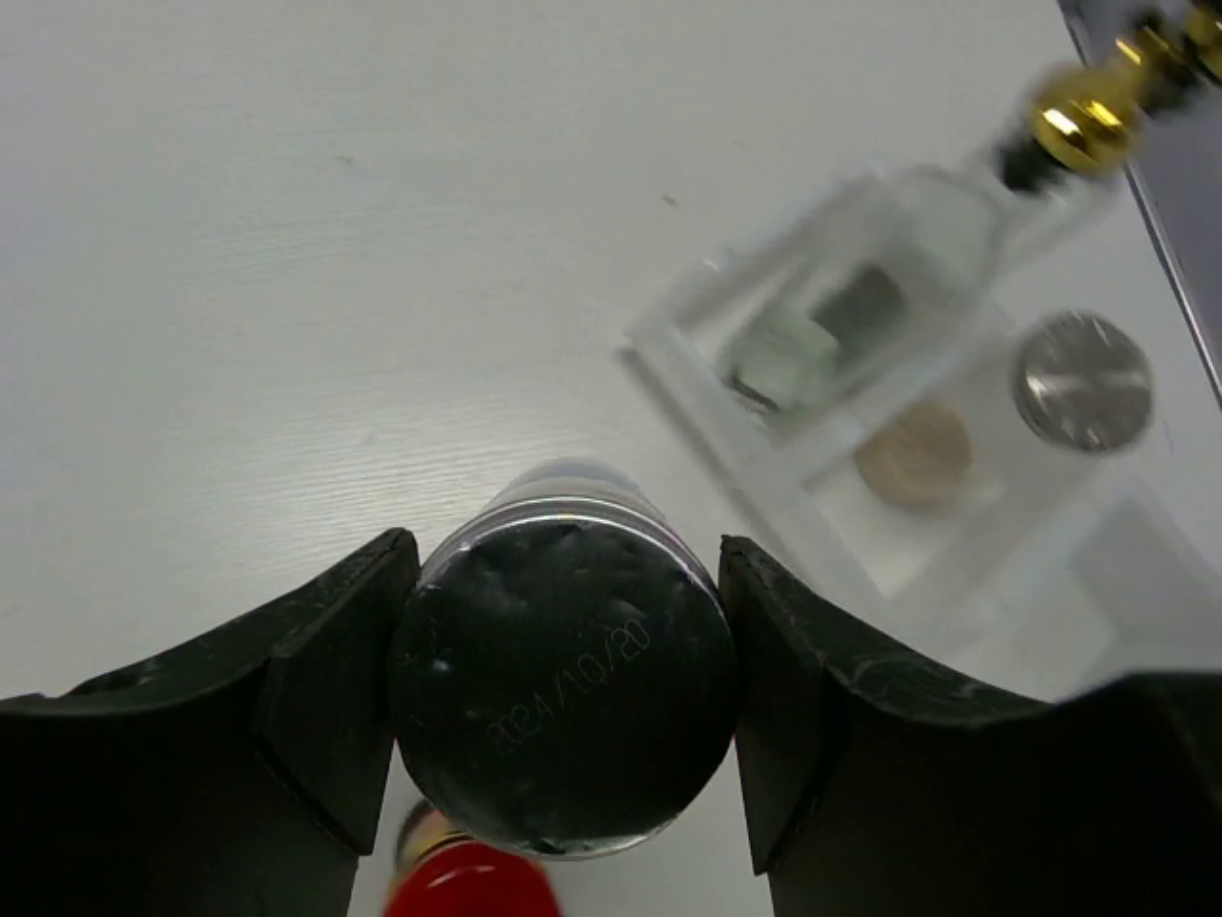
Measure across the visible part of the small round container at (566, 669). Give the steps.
Physical size ≈ 5.3 cm
Edge pixels: (426, 793), (697, 561)
Size in pixels = √((697 - 426)² + (793 - 561)²) = 357 px
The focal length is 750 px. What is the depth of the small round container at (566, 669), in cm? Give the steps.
Distance = focal length · physical size / size in pixels = 750 · 5.3 / 357 = 11.1 cm
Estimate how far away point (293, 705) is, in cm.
8.8
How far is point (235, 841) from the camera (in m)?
0.075
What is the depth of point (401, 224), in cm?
45.5
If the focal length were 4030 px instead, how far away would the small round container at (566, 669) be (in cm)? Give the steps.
Distance = focal length · physical size / size in pixels = 4030 · 5.3 / 357 = 59.8 cm
